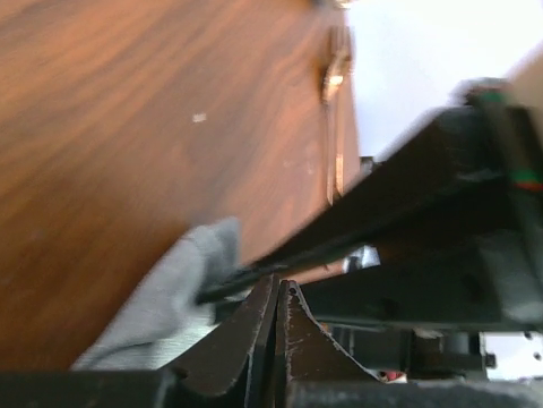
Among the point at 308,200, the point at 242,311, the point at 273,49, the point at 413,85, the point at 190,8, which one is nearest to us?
the point at 242,311

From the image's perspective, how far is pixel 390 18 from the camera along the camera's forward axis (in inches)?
21.10

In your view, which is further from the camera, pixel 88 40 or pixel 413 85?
pixel 413 85

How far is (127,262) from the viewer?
15.3cm

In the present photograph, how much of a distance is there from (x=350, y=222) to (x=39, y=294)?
0.091 m

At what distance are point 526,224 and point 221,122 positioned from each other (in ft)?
0.491

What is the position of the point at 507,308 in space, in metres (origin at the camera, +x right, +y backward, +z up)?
(0.056, -0.100, -0.025)

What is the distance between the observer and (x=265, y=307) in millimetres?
112

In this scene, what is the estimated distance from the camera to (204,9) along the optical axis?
20.0 cm

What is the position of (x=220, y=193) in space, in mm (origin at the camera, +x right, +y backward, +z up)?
(-25, -216, 5)

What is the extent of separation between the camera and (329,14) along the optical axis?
1.396ft

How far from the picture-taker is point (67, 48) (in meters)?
0.128

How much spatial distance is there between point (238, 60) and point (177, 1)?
0.189 ft

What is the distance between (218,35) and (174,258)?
0.111m

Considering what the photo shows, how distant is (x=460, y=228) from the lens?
0.128 metres

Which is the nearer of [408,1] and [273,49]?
[273,49]

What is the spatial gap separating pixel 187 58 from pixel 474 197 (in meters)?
0.128

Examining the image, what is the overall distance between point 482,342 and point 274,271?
1.050 ft

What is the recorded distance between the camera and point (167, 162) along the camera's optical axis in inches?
6.91

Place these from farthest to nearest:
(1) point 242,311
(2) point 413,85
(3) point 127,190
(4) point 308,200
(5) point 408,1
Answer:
(2) point 413,85 > (5) point 408,1 > (4) point 308,200 > (3) point 127,190 > (1) point 242,311

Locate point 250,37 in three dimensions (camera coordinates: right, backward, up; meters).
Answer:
(-0.011, -0.248, 0.092)

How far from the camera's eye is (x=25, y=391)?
33 millimetres

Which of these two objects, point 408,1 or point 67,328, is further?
point 408,1
